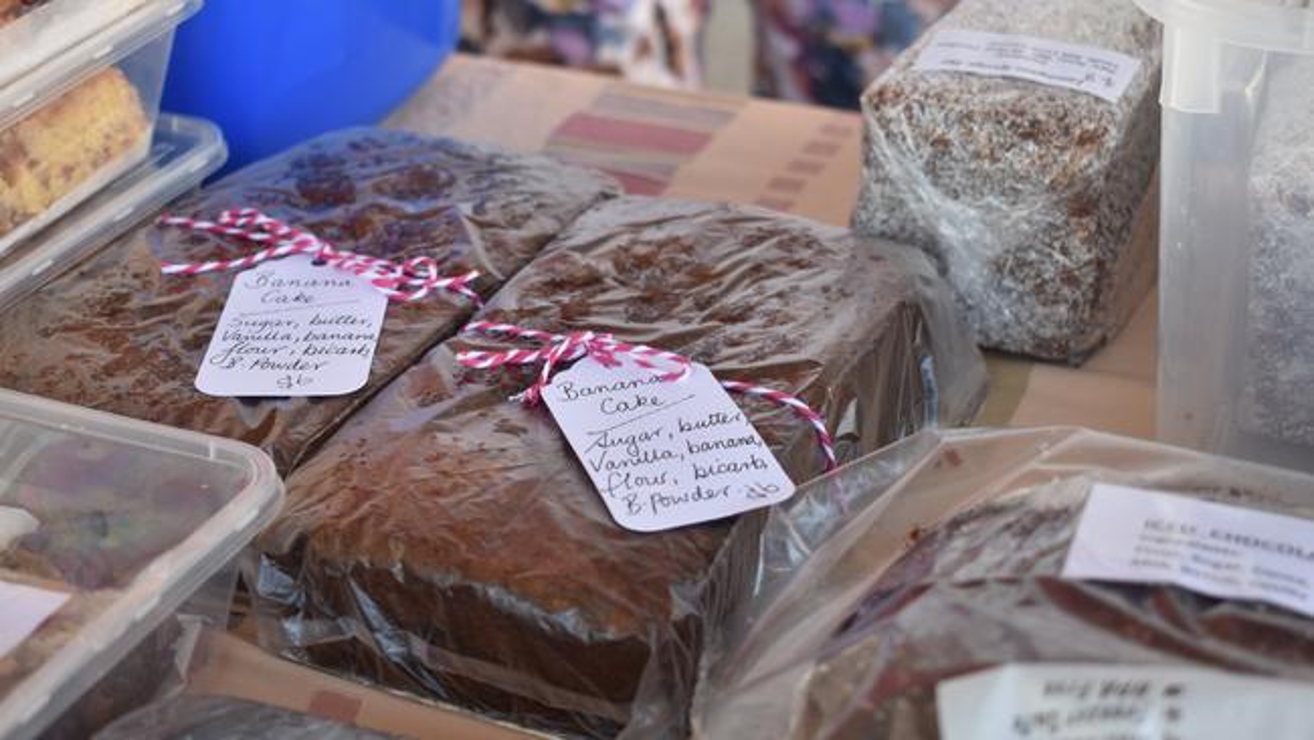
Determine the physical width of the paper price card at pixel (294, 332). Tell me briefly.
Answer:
roughly 0.052 m
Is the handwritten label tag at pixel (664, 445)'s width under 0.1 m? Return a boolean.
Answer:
true
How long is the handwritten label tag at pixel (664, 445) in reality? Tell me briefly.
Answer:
Probably 0.088 m.
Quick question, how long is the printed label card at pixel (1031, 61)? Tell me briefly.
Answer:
close to 0.082 m
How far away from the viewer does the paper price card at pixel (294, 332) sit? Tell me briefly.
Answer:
Maybe 0.916 m.
